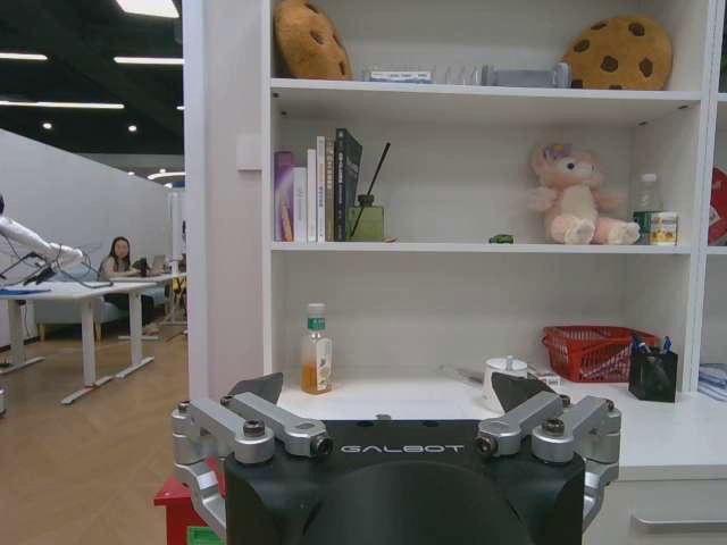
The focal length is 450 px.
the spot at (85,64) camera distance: 5.07 m.
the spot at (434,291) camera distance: 1.24 m.
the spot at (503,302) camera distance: 1.25 m.
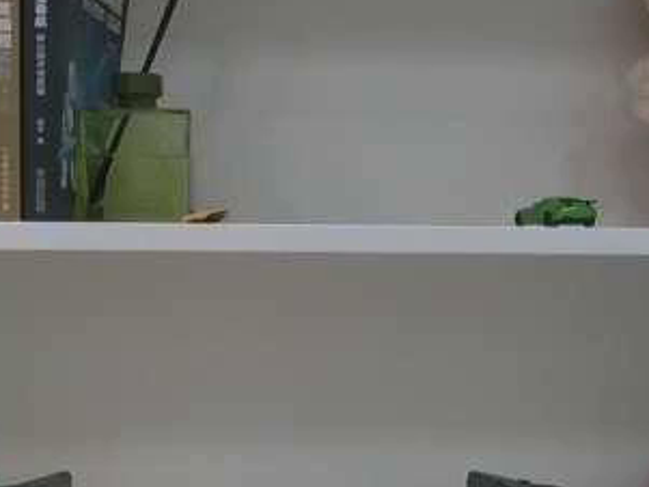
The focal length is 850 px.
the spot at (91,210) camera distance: 0.63 m.
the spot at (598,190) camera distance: 0.84 m.
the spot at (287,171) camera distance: 0.80 m.
